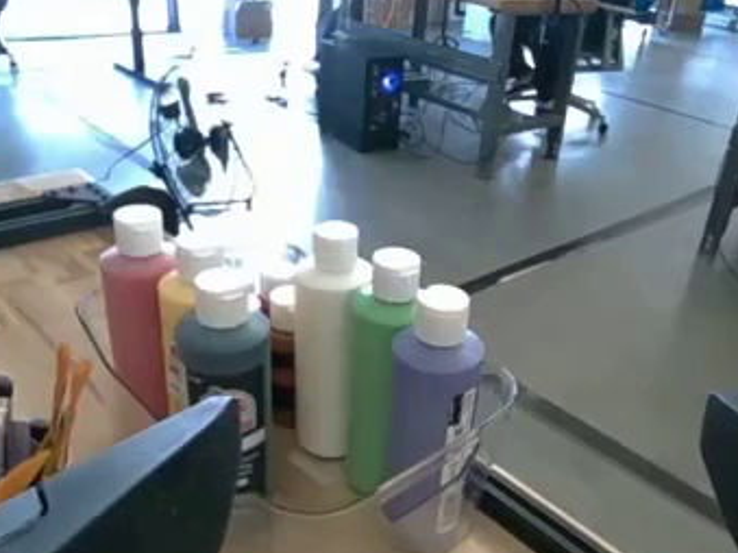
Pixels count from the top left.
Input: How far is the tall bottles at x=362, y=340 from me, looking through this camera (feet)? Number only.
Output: 1.3
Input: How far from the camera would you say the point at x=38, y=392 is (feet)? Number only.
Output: 1.8
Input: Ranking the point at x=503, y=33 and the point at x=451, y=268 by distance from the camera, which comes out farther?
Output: point at x=503, y=33
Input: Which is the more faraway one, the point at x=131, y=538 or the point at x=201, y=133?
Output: point at x=201, y=133
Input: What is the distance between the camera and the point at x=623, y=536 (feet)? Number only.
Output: 5.0
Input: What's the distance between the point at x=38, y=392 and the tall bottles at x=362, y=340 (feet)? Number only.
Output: 0.9
